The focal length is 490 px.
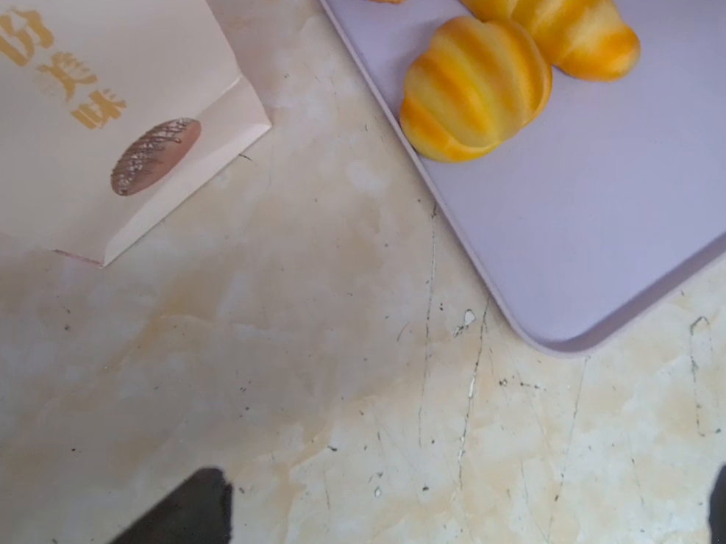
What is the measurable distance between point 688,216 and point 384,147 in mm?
180

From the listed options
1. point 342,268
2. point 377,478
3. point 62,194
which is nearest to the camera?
point 62,194

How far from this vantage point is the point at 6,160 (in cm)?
19.7

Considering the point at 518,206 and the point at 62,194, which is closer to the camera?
the point at 62,194

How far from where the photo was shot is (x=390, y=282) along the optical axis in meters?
0.269

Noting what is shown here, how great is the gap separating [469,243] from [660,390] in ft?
0.406

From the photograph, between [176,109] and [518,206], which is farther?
[518,206]

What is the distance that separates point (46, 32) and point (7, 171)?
5.3cm

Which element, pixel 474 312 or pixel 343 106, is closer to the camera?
pixel 474 312

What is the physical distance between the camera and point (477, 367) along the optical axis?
0.837 feet

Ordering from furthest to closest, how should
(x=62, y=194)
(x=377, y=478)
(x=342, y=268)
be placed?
1. (x=342, y=268)
2. (x=377, y=478)
3. (x=62, y=194)

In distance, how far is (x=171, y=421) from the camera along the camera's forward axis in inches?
10.61

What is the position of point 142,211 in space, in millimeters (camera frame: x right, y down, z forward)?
(-105, -30, 273)

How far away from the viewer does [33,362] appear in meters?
0.283

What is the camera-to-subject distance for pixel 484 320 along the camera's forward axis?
0.850ft

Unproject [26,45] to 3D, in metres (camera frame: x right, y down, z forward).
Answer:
(-0.100, -0.066, 0.171)

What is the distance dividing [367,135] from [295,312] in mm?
100

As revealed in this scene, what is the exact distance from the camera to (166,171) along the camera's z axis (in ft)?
0.857

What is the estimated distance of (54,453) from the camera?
0.273 meters

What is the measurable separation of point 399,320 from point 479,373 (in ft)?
0.160

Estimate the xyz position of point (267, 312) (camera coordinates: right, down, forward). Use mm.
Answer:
(-45, 18, 274)

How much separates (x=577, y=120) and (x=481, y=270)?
0.347 ft

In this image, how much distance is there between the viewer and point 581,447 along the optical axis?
0.793ft
